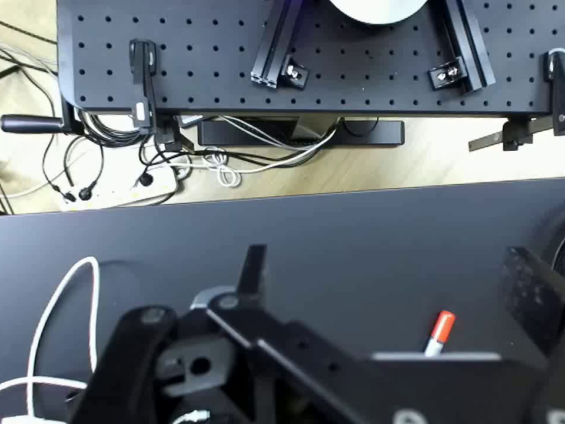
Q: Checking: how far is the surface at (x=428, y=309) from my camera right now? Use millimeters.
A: roughly 536mm
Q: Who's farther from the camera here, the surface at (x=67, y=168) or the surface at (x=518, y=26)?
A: the surface at (x=67, y=168)
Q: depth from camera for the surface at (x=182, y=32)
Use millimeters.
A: roughly 508mm
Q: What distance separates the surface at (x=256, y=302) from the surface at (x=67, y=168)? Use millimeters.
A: roughly 1333mm
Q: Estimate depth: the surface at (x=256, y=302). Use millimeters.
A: roughly 122mm
